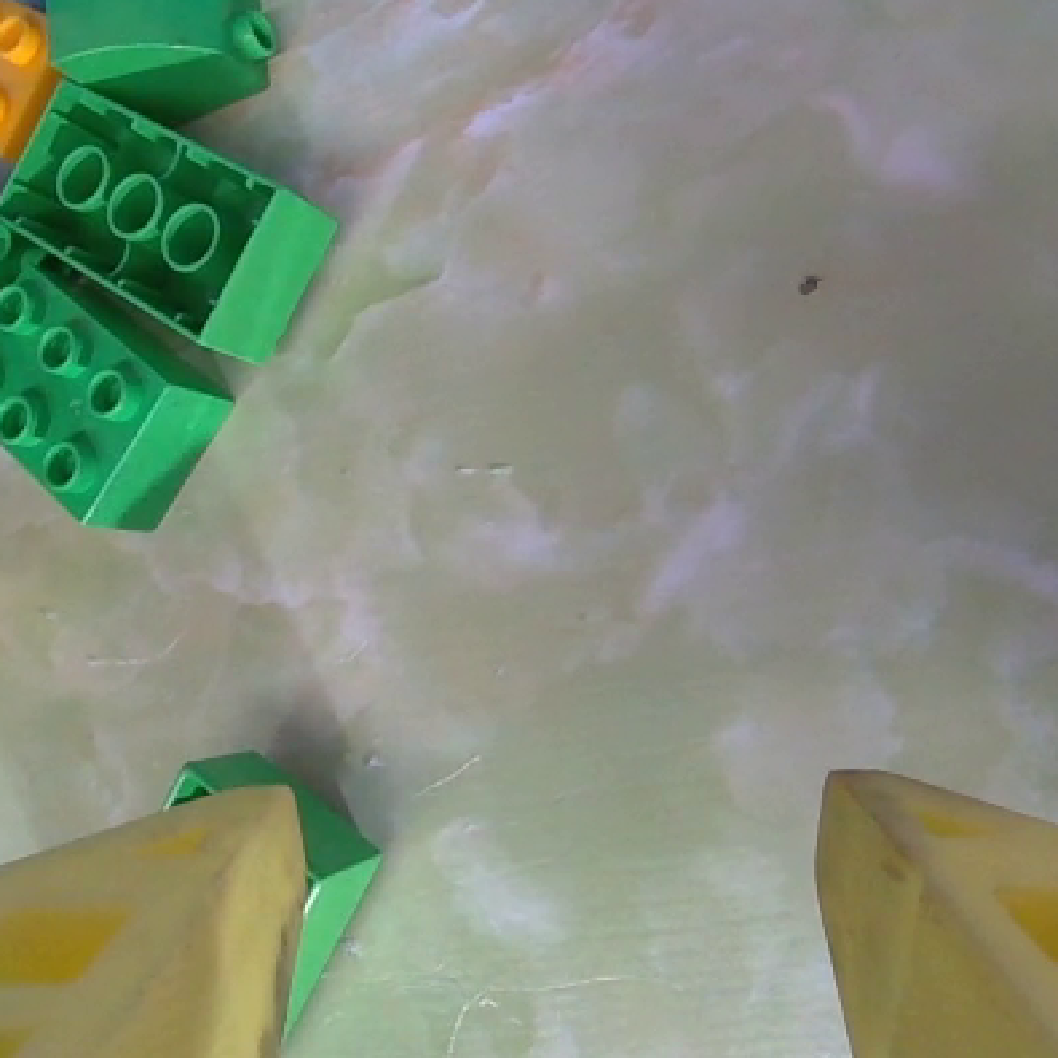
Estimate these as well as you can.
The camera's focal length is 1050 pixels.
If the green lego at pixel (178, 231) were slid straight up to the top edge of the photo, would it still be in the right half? no
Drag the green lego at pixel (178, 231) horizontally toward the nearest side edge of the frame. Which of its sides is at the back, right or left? right
